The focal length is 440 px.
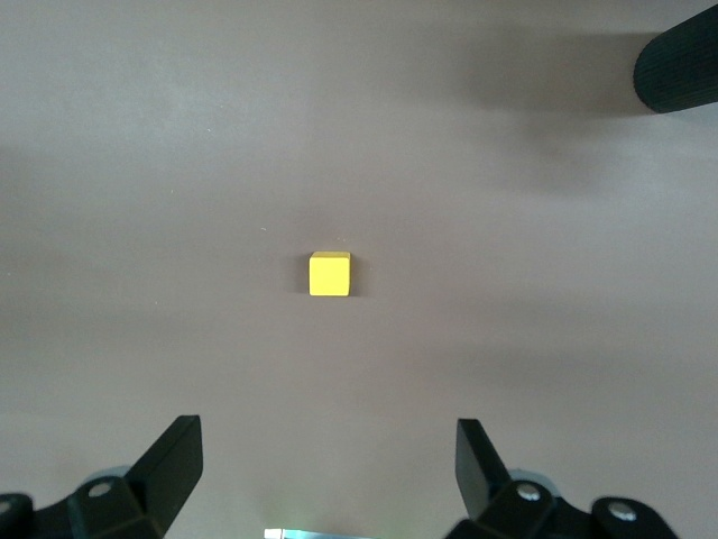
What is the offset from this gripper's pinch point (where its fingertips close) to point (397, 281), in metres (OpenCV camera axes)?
(0.060, -0.046, 0.436)

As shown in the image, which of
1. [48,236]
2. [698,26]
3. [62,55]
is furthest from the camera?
[48,236]

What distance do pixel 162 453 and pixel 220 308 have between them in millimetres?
508

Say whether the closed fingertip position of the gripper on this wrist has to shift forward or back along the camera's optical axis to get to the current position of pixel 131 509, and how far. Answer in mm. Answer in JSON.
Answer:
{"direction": "back", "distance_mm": 60}

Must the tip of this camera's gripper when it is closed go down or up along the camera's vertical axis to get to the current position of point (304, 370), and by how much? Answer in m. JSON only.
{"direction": "down", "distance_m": 0.083}

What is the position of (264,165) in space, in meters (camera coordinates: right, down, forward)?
(-0.128, -0.139, 0.569)

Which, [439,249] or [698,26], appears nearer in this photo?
[698,26]

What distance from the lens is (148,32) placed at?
538 mm

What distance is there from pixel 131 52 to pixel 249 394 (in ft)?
1.591

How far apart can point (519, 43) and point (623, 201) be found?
0.246 metres

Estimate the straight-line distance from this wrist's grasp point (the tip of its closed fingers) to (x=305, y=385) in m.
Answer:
0.488

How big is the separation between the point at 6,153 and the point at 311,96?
1.358 ft

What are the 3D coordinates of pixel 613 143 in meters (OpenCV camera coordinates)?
(0.325, -0.166, 0.556)

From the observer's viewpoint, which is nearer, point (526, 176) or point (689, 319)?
point (526, 176)

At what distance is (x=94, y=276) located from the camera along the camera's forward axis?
0.605m

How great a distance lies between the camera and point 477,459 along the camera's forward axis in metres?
0.120

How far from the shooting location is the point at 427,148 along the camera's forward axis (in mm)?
562

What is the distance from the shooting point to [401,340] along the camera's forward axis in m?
0.618

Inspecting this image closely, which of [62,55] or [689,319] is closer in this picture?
[62,55]

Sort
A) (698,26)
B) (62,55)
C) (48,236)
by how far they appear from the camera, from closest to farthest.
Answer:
(698,26)
(62,55)
(48,236)

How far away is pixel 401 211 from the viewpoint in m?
0.579

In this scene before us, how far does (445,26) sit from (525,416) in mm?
544

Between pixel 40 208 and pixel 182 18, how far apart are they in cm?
31.7

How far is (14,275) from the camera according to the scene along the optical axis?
0.606 m

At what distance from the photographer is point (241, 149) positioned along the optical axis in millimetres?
566

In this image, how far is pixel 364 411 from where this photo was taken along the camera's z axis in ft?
2.105

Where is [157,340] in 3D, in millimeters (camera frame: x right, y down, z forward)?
(-295, 100, 624)
